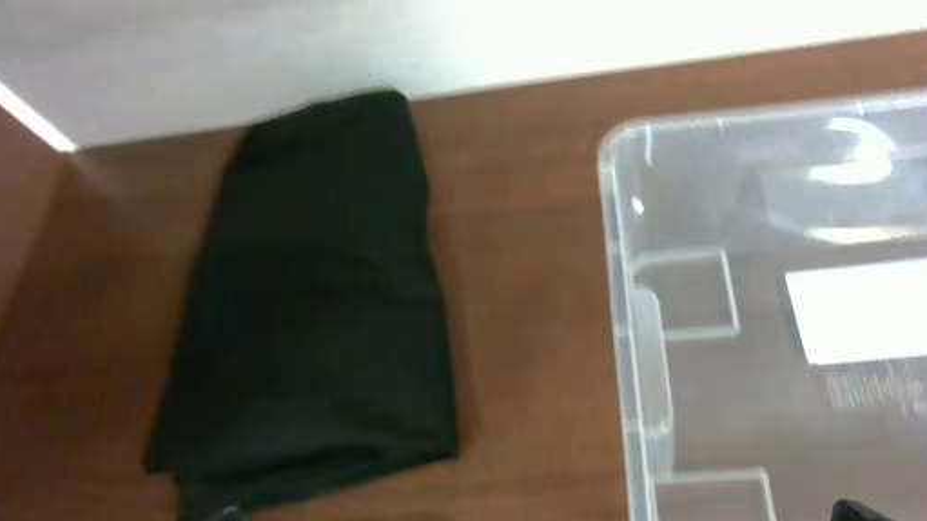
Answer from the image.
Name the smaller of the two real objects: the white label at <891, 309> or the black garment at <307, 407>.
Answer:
The white label
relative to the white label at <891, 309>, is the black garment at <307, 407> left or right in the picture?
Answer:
Left
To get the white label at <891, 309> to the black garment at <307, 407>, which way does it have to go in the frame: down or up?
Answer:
Down
